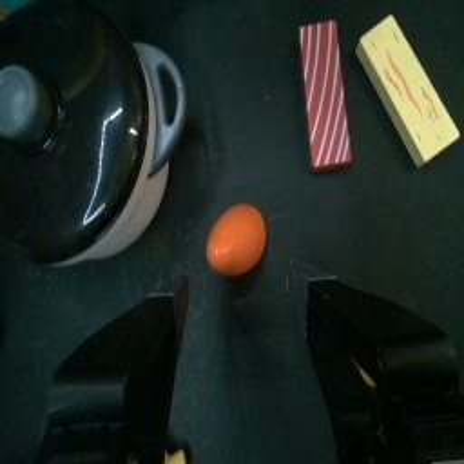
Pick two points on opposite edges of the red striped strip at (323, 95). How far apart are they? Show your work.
Physical size ~ 2.5 cm
Endpoints: (305, 97), (343, 93)
Size in the image = sqrt((343 - 305)**2 + (97 - 93)**2) = 38 px
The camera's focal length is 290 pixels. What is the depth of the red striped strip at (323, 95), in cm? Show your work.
Distance from the camera = focal length * physical size / size in the image = 290 * 2.5 / 38 = 19.1 cm
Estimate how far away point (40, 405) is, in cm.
20.9
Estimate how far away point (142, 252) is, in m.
0.208
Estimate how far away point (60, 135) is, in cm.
14.4
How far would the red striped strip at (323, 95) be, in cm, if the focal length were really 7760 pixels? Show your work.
Distance from the camera = focal length * physical size / size in the image = 7760 * 2.5 / 38 = 510.5 cm
